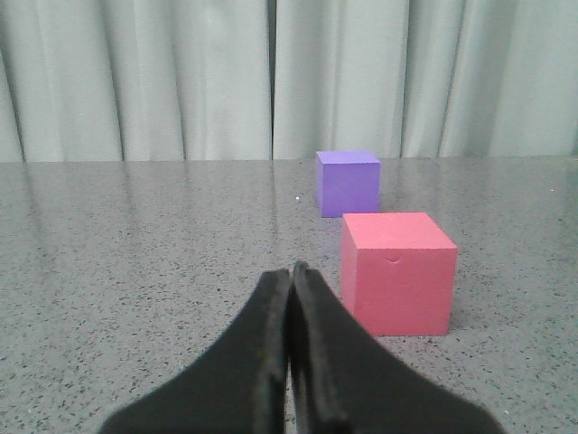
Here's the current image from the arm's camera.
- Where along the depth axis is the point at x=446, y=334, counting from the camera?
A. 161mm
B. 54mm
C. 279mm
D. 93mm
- C
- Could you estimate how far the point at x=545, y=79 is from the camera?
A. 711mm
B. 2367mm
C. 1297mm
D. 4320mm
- A
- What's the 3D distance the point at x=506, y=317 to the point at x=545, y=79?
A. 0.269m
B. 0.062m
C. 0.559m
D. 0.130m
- C
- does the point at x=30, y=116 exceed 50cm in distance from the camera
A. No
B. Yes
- B
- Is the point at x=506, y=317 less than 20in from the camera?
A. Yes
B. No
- A
